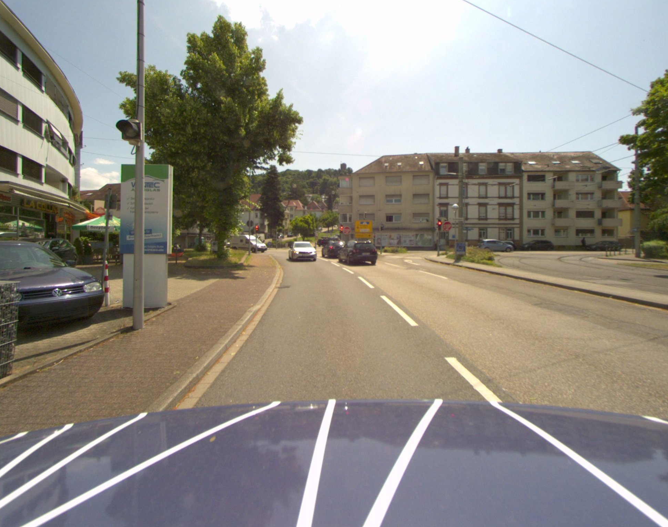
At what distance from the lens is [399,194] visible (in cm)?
4933

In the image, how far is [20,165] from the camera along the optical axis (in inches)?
613

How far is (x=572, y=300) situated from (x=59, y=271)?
38.3 ft

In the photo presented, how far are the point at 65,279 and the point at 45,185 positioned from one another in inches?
711

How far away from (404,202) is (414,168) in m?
5.78

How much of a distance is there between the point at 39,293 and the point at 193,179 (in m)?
11.5

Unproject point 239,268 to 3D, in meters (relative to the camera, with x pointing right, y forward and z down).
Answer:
(-4.90, 16.41, 0.23)

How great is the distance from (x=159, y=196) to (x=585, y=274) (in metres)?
18.2

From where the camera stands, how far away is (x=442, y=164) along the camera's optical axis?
157 feet

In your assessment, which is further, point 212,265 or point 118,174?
point 212,265

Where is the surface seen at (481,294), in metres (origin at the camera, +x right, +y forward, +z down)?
(4.22, 9.13, 0.88)

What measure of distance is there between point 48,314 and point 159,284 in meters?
2.10

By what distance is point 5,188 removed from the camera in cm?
1321

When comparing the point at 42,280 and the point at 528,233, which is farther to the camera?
the point at 528,233

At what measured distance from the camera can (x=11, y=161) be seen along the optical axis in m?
15.0

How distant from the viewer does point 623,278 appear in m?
13.6

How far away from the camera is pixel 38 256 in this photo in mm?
5847

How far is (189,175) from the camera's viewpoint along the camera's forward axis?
50.1 ft

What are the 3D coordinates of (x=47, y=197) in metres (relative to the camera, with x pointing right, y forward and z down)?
(-14.89, 16.08, -3.43)

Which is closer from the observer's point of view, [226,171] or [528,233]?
[226,171]

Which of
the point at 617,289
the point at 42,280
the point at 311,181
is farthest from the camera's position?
the point at 311,181

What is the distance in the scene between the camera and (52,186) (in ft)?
70.4

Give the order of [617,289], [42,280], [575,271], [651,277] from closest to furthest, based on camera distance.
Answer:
[42,280] → [617,289] → [651,277] → [575,271]
